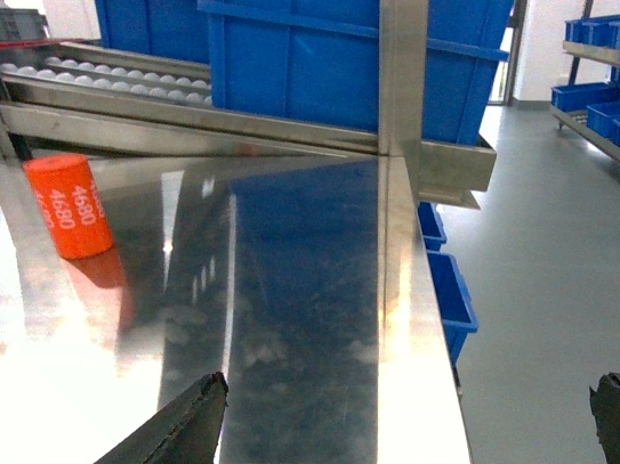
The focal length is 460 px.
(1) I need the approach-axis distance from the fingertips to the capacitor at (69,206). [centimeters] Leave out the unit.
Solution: 29.3
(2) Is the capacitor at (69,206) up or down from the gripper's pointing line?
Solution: down
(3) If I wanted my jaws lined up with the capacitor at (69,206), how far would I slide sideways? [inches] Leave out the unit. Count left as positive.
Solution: 10.6
